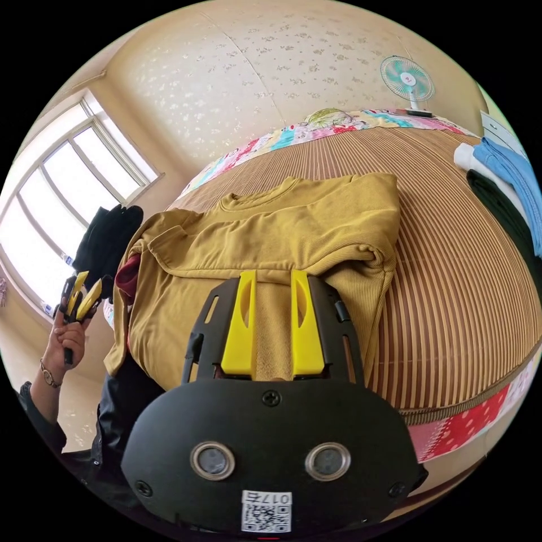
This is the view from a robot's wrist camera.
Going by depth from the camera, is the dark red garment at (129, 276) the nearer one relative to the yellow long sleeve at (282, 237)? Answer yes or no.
No.

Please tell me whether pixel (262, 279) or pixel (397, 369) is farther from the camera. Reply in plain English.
Pixel (262, 279) is the farther one.

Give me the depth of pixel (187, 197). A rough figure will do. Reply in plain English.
That's 32 inches.

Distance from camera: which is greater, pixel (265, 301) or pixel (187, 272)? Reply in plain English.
Pixel (187, 272) is more distant.

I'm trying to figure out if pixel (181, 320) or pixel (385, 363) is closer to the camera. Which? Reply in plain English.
Pixel (385, 363) sits closer.

